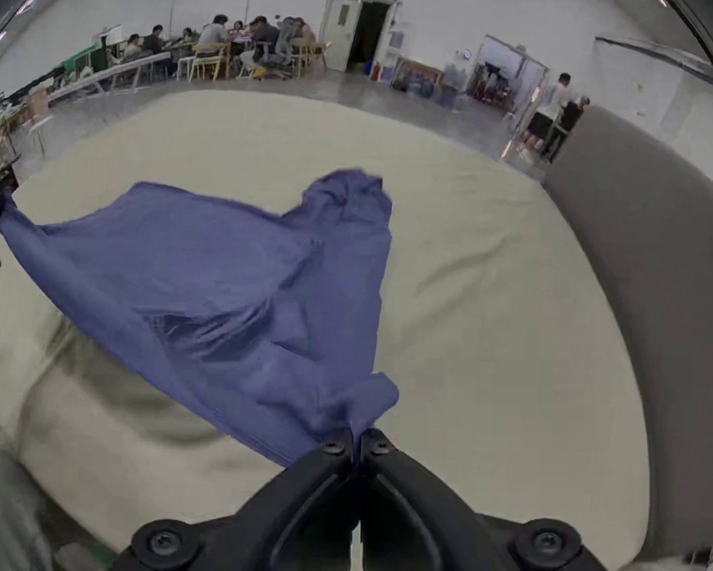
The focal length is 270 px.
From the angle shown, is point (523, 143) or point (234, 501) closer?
point (234, 501)

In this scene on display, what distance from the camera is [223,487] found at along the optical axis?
0.617 ft

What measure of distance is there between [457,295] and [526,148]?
478.0 centimetres

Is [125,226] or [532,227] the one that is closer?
[125,226]

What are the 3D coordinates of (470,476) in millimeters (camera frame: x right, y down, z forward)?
(132, 214, 241)

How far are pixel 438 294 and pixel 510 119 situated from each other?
7677 millimetres

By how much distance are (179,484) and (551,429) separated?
47.7 cm

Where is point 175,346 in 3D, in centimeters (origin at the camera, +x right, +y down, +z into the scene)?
(-14.2, 4.5, 17.9)

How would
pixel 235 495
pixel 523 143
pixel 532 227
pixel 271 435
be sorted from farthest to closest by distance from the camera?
pixel 523 143
pixel 532 227
pixel 235 495
pixel 271 435

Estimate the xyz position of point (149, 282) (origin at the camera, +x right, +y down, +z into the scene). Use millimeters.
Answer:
(-203, -8, 218)

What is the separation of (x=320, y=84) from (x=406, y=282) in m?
4.789

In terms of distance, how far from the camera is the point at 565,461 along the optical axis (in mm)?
263

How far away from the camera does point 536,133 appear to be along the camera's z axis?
3379mm

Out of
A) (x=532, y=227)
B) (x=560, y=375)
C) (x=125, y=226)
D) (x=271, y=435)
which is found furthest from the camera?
(x=532, y=227)

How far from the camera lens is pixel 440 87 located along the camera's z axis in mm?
4627

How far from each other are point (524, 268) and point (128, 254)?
706mm

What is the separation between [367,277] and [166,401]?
0.873 ft

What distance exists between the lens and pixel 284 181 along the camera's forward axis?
526mm

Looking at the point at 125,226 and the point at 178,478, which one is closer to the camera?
the point at 178,478

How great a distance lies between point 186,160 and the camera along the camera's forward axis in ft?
1.739

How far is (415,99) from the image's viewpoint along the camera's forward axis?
454.8cm

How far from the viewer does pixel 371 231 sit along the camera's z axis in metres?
0.408

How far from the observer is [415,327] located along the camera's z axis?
1.180 feet
